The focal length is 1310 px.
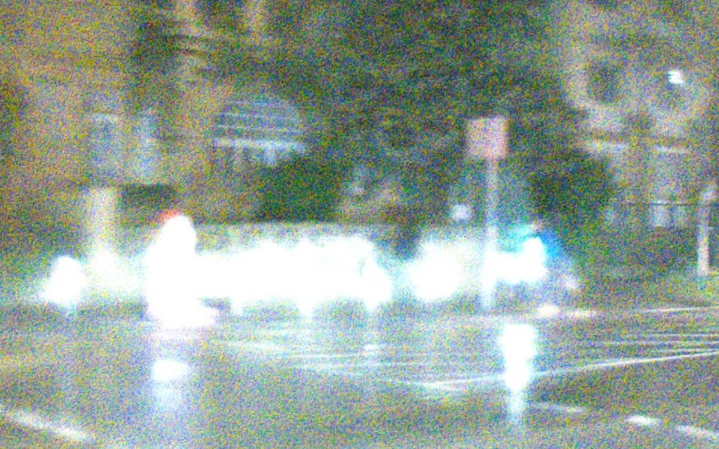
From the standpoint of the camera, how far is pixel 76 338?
19.3 meters

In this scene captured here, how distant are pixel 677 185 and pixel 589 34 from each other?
708 cm

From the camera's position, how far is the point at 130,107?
30.4 meters

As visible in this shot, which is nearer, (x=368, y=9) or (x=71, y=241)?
(x=71, y=241)

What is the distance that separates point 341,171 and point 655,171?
19.0 m

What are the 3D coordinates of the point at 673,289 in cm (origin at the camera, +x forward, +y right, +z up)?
(2973, 699, -139)

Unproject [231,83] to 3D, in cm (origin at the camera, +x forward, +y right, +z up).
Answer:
(3025, -296, 312)

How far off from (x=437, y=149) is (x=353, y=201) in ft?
26.6

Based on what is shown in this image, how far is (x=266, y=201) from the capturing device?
29783 millimetres

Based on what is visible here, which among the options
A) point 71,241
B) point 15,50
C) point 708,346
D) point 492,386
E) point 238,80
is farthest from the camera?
point 238,80

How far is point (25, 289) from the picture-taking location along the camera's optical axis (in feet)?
72.6

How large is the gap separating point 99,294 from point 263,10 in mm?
10219

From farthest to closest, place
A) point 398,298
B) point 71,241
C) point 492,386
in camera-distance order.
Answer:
point 398,298 > point 71,241 > point 492,386

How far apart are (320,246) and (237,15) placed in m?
8.42

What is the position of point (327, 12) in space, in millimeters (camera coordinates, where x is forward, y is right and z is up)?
(34983, -865, 5375)

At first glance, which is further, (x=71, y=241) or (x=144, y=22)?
(x=144, y=22)

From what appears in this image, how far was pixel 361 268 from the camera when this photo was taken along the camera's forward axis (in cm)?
2730

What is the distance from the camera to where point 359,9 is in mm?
28688

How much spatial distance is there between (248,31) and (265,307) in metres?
10.4

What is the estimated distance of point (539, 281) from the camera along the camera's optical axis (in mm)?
24605

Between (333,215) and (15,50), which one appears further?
(333,215)

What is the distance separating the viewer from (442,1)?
99.9 ft

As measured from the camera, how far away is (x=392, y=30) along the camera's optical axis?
2897 centimetres
